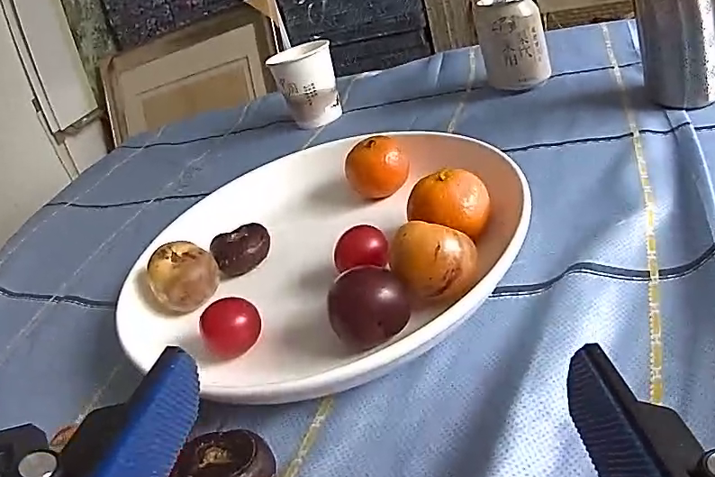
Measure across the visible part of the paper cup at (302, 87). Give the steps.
True size ≈ 5.9 cm
Opposite edges: (284, 96), (334, 74)
Apparent size = √((334 − 284)² + (96 − 74)²) = 55 px
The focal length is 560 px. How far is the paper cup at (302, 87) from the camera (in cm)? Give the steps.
Distance from the camera = focal length × true size ÷ apparent size = 560 × 5.9 ÷ 55 = 60.1 cm
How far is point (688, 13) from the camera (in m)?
0.365
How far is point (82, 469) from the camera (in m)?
0.071
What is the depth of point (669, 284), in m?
0.246
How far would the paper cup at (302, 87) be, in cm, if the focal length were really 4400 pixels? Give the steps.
Distance from the camera = focal length × true size ÷ apparent size = 4400 × 5.9 ÷ 55 = 472.0 cm
